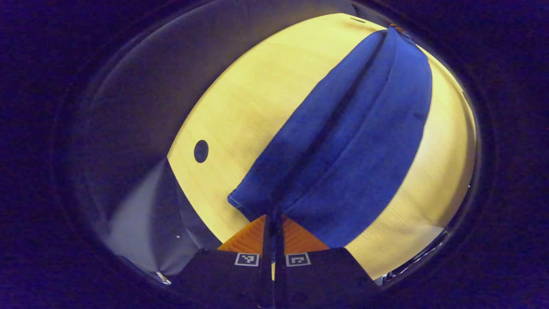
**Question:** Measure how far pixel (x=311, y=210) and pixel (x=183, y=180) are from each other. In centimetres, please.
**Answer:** Just about 31.7cm.

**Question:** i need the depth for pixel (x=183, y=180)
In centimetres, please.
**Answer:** Around 30.2cm.

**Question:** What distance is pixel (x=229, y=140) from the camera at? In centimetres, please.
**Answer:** 25.8cm.

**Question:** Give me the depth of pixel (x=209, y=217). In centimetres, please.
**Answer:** 27.3cm or so.

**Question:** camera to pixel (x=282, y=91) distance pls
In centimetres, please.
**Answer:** 23.0cm or so.

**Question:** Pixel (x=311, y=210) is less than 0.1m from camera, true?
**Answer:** No.

